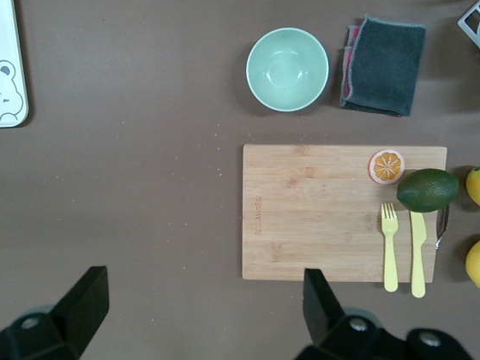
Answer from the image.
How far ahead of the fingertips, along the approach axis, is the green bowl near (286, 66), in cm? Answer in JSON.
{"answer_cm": 37.8}
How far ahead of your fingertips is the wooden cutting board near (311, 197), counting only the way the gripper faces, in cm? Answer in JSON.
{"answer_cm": 38.5}
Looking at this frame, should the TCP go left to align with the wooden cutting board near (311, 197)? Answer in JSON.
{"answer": false}
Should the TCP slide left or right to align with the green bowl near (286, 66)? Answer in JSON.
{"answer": "right"}
